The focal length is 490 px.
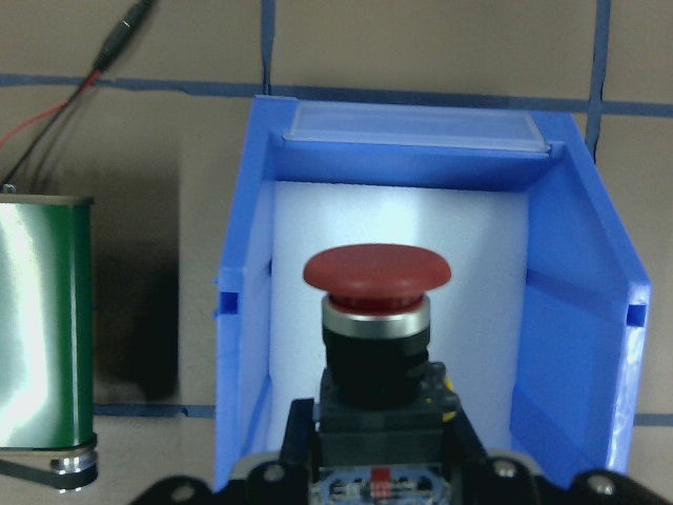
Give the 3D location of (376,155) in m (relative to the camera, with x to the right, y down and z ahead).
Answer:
(0.023, -0.058, 0.292)

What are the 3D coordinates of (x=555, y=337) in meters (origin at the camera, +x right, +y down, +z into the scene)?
(0.131, 0.051, 0.295)

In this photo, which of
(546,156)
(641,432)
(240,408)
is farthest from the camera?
(641,432)

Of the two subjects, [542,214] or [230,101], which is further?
[230,101]

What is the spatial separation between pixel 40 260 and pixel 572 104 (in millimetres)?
367

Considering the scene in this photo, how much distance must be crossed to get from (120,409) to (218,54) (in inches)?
10.65

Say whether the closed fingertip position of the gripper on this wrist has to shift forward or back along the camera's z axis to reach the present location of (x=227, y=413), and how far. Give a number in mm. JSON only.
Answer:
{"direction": "forward", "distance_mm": 67}

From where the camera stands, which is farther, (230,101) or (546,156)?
(230,101)

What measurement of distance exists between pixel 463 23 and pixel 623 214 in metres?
0.183

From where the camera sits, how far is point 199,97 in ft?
1.129

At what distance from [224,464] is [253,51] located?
0.265 meters

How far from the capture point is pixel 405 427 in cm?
13.6

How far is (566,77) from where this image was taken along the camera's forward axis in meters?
0.350

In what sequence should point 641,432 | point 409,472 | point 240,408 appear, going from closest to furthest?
point 409,472
point 240,408
point 641,432

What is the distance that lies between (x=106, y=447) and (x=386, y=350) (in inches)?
12.87

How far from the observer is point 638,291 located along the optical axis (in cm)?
22.9

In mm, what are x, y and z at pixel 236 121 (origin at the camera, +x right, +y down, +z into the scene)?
(-73, -93, 347)

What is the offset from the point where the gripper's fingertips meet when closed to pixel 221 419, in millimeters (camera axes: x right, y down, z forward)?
(-66, 20, 67)

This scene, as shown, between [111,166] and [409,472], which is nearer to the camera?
[409,472]

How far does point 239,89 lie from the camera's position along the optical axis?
34.4 centimetres

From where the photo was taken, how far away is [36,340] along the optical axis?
11.43 inches

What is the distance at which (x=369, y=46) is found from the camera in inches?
13.53

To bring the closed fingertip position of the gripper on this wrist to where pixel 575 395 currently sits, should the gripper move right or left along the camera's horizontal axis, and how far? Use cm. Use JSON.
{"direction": "right", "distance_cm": 12.0}

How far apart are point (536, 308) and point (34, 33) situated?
1.274 ft

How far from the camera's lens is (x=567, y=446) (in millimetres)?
277

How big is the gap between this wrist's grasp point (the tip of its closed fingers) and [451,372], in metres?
0.196

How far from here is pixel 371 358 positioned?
0.137 metres
